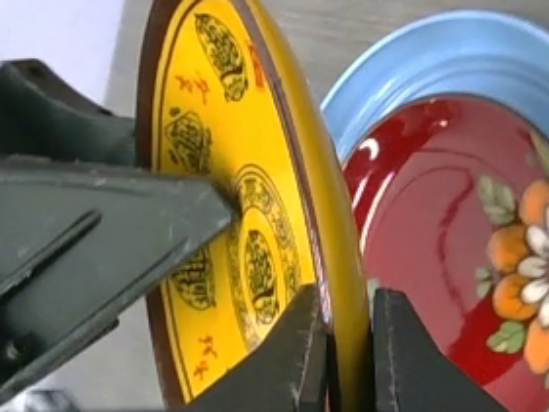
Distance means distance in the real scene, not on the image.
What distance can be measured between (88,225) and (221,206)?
0.119 feet

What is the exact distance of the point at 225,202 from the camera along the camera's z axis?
0.192 meters

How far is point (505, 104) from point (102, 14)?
45.5 cm

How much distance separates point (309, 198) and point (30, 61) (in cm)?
20.4

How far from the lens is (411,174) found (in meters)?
0.344

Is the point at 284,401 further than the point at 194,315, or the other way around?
the point at 194,315

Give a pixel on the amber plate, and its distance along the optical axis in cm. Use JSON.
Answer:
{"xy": [270, 166], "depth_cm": 17.5}

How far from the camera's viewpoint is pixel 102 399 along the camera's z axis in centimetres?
64.1

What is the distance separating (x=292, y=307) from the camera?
129mm

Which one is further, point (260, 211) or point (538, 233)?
point (538, 233)

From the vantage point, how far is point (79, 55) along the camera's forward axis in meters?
0.669

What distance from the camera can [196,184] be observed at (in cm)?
19.2

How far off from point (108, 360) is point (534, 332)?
1.402ft

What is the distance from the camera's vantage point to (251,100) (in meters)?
0.177

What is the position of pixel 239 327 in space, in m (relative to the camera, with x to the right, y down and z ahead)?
(-0.009, 0.032, 0.202)

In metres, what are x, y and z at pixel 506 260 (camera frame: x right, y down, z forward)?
(0.094, 0.022, 0.302)

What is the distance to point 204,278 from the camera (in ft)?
0.706

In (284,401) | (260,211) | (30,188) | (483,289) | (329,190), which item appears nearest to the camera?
(284,401)
